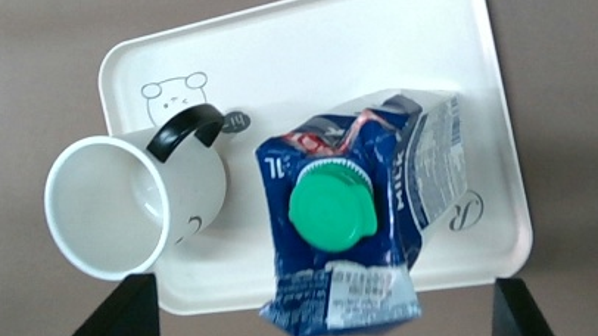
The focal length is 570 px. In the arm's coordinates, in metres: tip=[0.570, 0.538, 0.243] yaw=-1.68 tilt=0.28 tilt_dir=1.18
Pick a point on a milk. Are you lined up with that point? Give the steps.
Milk: pixel (342, 217)
Going straight down, the gripper lands at: (373, 242)
Offset right in the picture ≈ -0.011 m
Offset up in the picture ≈ 0.010 m
Picture right, in the arm's axes = (cos(yaw), sin(yaw)) = (cos(-1.68), sin(-1.68)) = (-0.109, -0.994)
Picture up, in the arm's axes = (-sin(yaw), cos(yaw)) = (0.994, -0.109)
Move = offset right * picture right + offset up * picture up = -0.011 * (-0.109, -0.994) + 0.010 * (0.994, -0.109) = (0.011, 0.010) m
Goal = tip + move = (0.570, 0.538) + (0.011, 0.010) = (0.581, 0.548) m
Length of the move = sqrt(0.011^2 + 0.010^2) = 0.015 m
Lined up (within 0.02 m)? 0.015 < 0.02, so yes
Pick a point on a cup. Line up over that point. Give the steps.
Cup: pixel (122, 208)
Going straight down, the gripper lands at: (373, 242)
Offset right in the picture ≈ -0.237 m
Offset up in the picture ≈ -0.040 m (as if seen from straight overhead; perspective puts the point's pixel above the landing spot)
Picture right, in the arm's axes = (cos(yaw), sin(yaw)) = (cos(-1.68), sin(-1.68)) = (-0.109, -0.994)
Picture up, in the arm's axes = (-sin(yaw), cos(yaw)) = (0.994, -0.109)
Move = offset right * picture right + offset up * picture up = -0.237 * (-0.109, -0.994) + (-0.040) * (0.994, -0.109) = (-0.014, 0.240) m
Goal = tip + move = (0.570, 0.538) + (-0.014, 0.240) = (0.556, 0.778) m
Length of the move = sqrt((-0.014)^2 + 0.240^2) = 0.240 m
Lined up to begin with (within 0.02 m)? 0.240 >= 0.02, so no
